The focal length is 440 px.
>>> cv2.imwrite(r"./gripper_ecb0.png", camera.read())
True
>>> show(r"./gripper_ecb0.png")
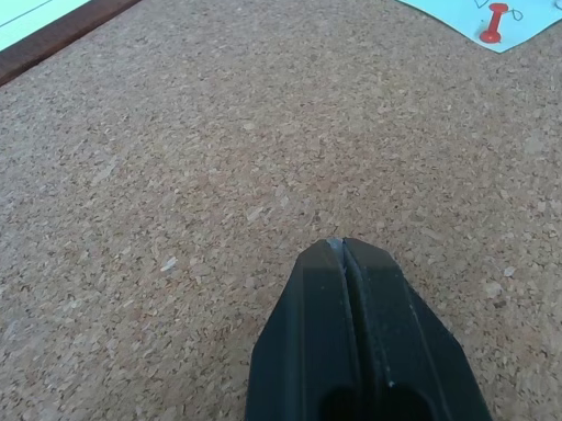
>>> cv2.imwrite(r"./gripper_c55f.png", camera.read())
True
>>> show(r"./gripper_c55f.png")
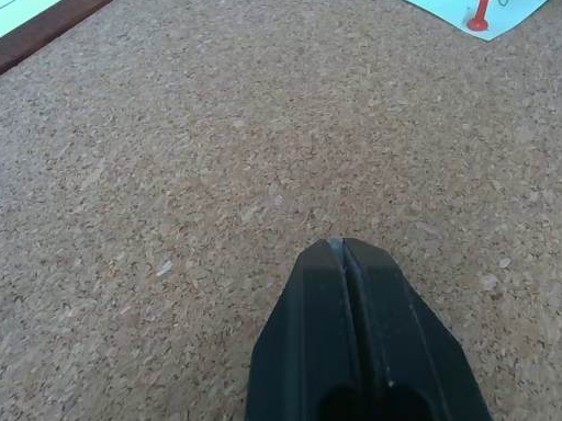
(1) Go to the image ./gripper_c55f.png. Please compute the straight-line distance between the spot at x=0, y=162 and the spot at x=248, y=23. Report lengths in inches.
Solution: roughly 4.0 inches
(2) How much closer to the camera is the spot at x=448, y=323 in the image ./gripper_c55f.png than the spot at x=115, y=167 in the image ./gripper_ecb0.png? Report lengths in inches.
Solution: 1.5 inches
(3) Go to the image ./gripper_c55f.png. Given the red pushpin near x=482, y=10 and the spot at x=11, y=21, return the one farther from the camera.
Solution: the spot at x=11, y=21
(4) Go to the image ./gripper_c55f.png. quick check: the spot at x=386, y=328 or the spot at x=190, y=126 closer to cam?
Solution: the spot at x=386, y=328
